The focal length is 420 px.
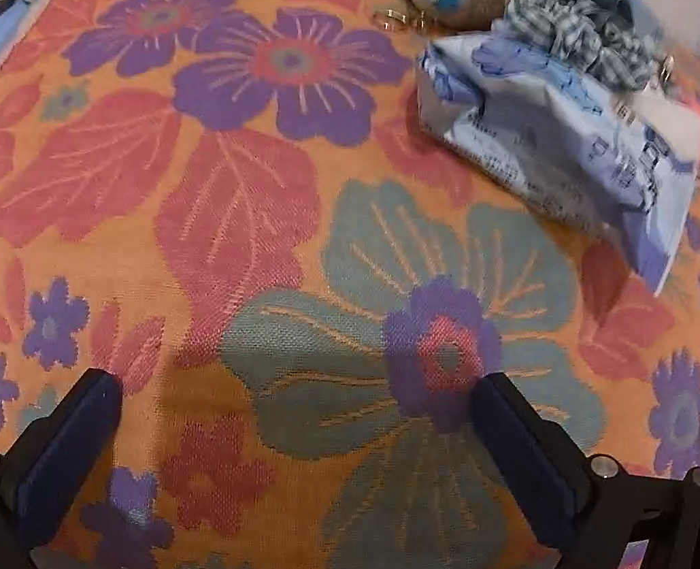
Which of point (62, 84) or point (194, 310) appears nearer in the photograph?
point (194, 310)

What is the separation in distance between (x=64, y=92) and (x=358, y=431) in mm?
195

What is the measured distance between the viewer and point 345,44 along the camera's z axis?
18.9 centimetres

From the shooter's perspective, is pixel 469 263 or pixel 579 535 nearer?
pixel 579 535

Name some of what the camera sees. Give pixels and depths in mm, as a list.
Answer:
- tissue pack [563,141]: 119 mm

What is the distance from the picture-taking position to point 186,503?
0.09m

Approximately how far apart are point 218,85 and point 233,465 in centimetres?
15.2

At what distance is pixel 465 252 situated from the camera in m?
0.14

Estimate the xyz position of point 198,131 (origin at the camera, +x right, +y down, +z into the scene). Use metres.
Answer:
(-0.059, -0.060, 0.148)

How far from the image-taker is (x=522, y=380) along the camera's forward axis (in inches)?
4.82

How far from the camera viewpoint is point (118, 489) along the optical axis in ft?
0.29

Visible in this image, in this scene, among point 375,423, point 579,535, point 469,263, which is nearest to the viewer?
point 579,535

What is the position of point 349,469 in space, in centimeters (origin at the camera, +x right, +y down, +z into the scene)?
(0.1, 4.9, 10.4)

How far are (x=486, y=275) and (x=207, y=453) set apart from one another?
103mm

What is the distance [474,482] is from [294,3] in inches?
9.89

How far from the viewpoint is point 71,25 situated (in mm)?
176

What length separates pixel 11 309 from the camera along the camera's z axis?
104 mm

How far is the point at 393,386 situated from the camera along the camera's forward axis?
11.6 cm
